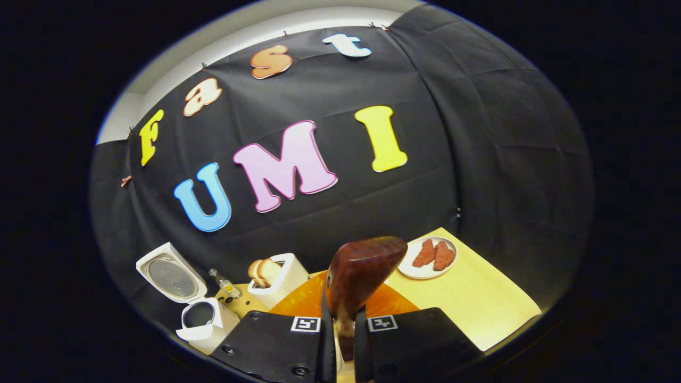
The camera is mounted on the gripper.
Query: Not the pixel distance, the real one: how far is the surface at [323, 322] from the surface at [276, 120] in centimetres?
Result: 72.5cm.
Query: I'm trying to figure out if the surface at [409, 141] or the surface at [323, 322] is closer to the camera. Which?
Result: The surface at [323, 322].
Query: Estimate the true distance between the surface at [214, 219] and the surface at [409, 141]. [centimetres]
Result: 98.4cm.
